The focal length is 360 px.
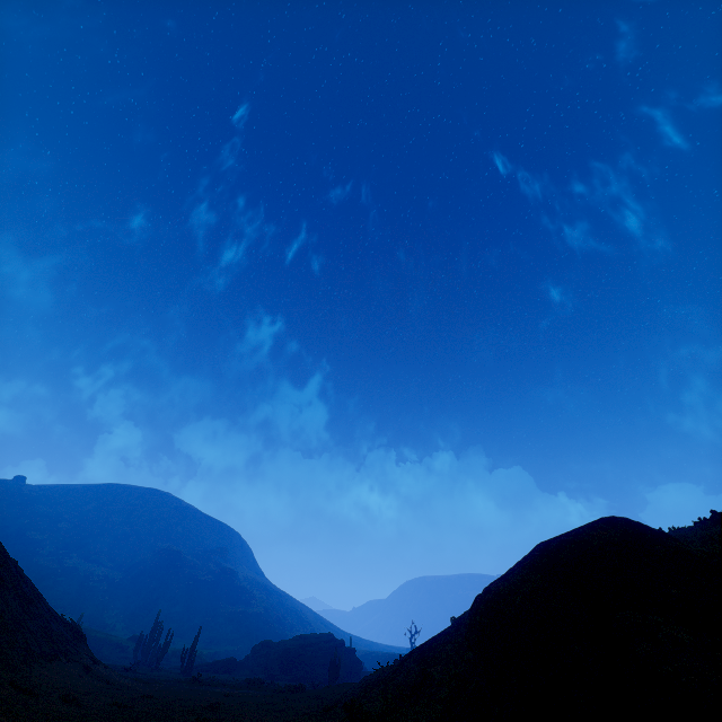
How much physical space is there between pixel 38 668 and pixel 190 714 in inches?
245

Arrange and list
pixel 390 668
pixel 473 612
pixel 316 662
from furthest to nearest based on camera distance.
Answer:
pixel 316 662, pixel 390 668, pixel 473 612

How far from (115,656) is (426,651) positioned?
2491 inches

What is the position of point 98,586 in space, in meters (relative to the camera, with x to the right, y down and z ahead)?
(-54.40, 46.68, 74.88)

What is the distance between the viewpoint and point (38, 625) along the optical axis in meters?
16.6

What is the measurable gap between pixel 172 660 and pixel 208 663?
17.0m

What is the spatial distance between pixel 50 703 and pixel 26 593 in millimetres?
12650

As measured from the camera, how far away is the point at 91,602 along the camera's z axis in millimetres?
69625

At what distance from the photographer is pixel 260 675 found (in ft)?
132

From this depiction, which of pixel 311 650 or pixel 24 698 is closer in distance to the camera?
pixel 24 698

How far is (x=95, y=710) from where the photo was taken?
32.5 ft

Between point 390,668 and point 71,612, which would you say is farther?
point 71,612

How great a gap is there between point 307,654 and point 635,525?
50.9 metres

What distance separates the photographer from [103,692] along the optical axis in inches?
543

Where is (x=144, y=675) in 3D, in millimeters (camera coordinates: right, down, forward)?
(-16794, 24423, 28062)

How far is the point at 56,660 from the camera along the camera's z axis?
15141mm

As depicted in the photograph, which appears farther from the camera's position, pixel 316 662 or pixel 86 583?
pixel 86 583

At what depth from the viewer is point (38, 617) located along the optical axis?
17.4 meters

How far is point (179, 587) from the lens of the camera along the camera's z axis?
79812 millimetres

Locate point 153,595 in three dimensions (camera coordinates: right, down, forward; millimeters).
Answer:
(-43617, 49322, 76062)

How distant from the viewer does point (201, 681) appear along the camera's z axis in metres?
24.4

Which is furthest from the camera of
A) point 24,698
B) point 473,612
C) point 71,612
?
point 71,612

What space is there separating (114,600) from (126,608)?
11.9 feet
